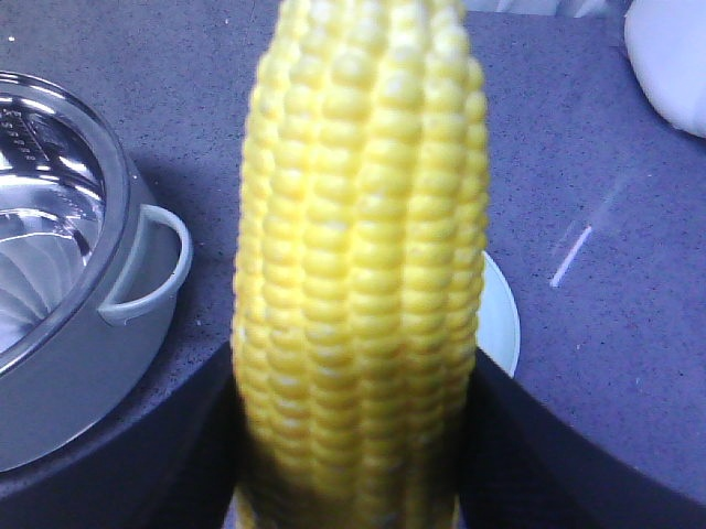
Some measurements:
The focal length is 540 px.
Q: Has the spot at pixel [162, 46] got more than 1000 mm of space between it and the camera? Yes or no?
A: No
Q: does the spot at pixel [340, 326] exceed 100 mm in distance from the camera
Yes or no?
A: No
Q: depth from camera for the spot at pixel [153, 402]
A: 391 mm
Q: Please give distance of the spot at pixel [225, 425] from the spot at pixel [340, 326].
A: 23 mm
